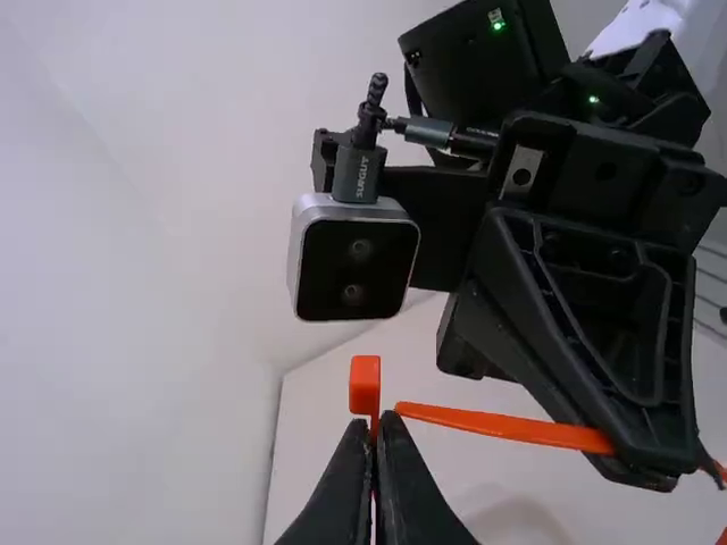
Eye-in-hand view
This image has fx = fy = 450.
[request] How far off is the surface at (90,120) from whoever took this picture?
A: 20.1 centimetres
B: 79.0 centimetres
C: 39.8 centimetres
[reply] B: 79.0 centimetres
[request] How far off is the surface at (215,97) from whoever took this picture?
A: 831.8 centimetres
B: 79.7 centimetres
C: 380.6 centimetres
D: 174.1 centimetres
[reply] B: 79.7 centimetres
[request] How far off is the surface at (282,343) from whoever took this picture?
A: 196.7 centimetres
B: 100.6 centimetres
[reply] B: 100.6 centimetres
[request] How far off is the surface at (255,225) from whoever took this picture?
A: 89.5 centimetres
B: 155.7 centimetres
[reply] A: 89.5 centimetres
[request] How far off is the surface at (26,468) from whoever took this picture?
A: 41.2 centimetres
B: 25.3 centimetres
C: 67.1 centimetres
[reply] A: 41.2 centimetres
